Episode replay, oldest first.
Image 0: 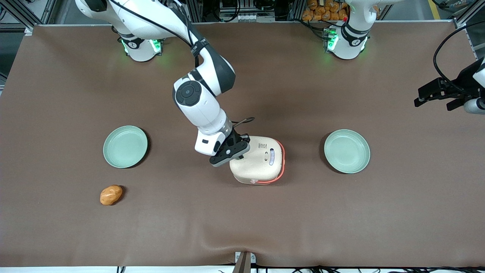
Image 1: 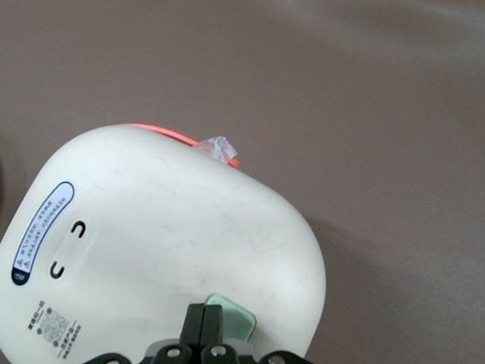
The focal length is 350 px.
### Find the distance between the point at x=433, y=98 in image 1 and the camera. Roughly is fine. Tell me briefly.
34 centimetres or so.

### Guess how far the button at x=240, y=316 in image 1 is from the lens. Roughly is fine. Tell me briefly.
Approximately 16 centimetres.

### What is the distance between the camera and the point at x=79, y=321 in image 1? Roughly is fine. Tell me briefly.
About 17 centimetres from the camera.

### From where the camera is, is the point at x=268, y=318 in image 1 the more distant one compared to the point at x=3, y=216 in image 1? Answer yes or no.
no

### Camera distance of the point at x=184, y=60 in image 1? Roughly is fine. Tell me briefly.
I'd estimate 40 centimetres.

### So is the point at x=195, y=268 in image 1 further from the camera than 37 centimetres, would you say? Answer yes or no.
no

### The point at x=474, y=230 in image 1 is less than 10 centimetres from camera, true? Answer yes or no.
no

